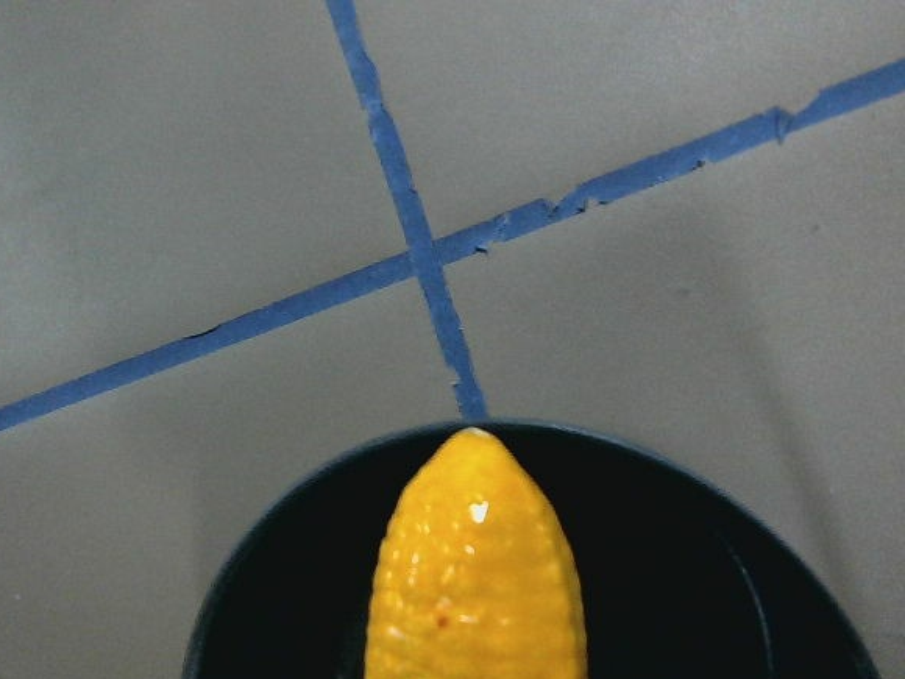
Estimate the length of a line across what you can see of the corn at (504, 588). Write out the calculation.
Real size ≈ 5.0 cm
Opposite edges: (373, 588), (578, 588)
Apparent size = 578 − 373 = 205 px
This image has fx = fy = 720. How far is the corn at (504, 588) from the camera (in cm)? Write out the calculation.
Depth = focal length × real size / apparent size = 720 × 5.0 / 205 = 17.6 cm
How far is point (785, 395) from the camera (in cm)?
23.6
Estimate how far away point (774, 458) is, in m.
0.237
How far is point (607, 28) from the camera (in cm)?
25.1
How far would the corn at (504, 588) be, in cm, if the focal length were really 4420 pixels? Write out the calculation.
Depth = focal length × real size / apparent size = 4420 × 5.0 / 205 = 107.8 cm
